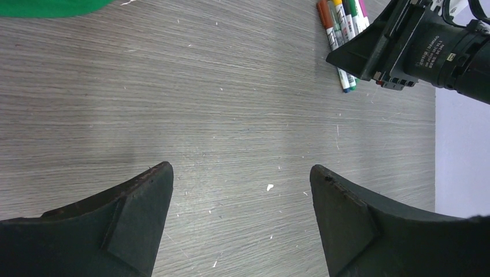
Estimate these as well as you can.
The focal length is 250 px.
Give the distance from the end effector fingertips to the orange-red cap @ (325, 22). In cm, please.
30.5
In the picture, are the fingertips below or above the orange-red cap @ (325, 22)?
below
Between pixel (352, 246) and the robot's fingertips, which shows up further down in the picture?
pixel (352, 246)
